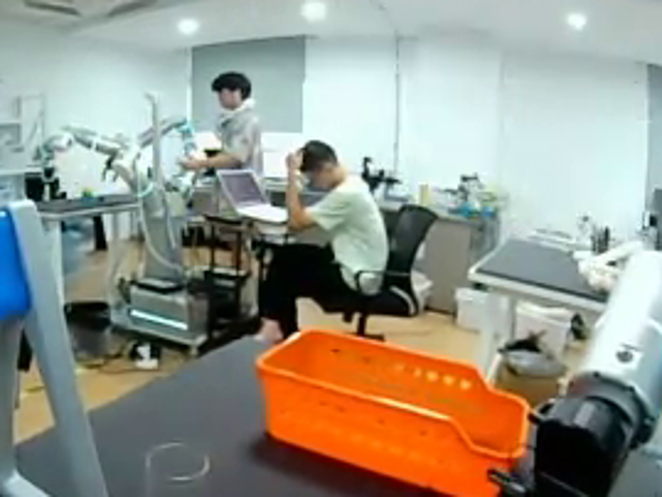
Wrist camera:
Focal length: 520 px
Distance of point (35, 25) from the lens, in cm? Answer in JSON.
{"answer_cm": 442.2}

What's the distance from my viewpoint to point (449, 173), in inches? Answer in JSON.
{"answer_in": 204.8}

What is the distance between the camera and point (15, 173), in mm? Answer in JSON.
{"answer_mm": 4251}

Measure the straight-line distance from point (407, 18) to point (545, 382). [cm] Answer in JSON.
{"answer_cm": 376.1}

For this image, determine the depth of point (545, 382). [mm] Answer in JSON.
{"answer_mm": 2167}

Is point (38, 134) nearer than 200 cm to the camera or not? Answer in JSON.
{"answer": false}

